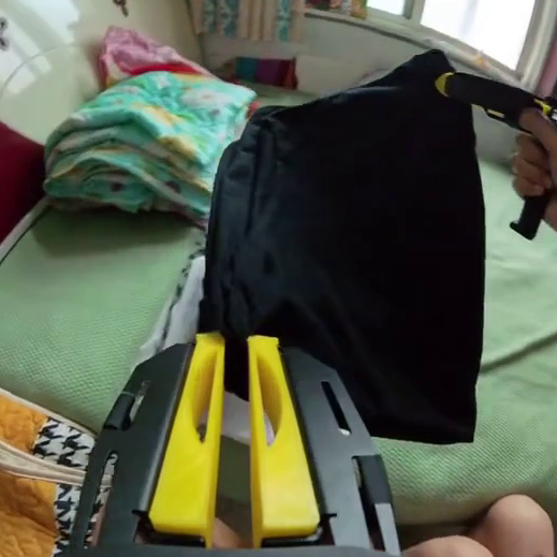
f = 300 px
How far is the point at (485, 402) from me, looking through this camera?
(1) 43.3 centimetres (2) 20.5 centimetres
(1) 43.3 centimetres

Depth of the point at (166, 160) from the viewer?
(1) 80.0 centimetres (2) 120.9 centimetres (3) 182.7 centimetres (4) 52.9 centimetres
(4) 52.9 centimetres

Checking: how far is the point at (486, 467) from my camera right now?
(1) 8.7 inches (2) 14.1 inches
(2) 14.1 inches

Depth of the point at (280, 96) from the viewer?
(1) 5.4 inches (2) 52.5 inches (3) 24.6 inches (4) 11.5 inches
(2) 52.5 inches

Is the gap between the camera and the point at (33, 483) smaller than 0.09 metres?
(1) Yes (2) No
(2) No

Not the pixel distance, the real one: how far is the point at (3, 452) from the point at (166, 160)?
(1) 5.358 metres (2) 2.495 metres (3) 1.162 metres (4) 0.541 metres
(4) 0.541 metres

